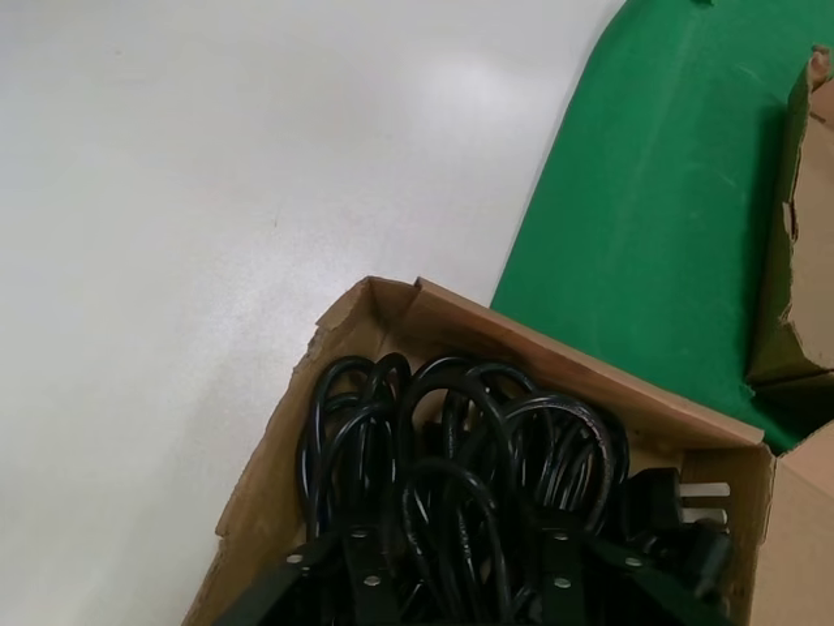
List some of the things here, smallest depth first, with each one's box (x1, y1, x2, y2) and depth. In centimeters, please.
brown cardboard box: [185, 278, 834, 626]; 22.7 cm
brown cardboard box: [748, 48, 834, 423]; 26.7 cm
green mat: [493, 0, 834, 450]; 31.5 cm

